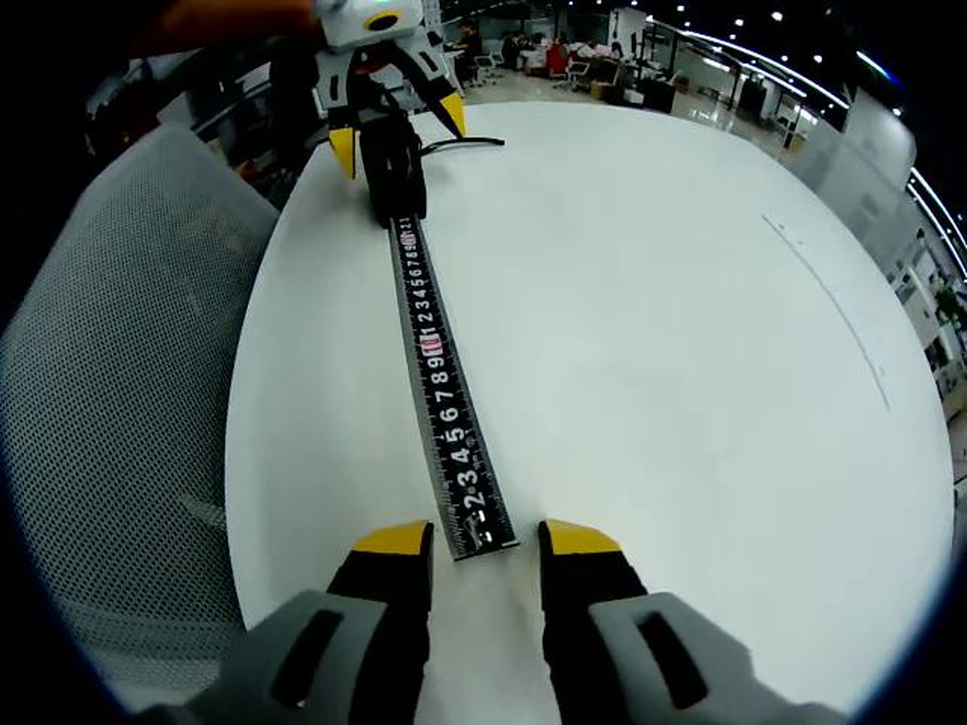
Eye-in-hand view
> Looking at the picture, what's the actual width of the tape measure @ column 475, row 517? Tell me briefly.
Approximately 2.6 centimetres.
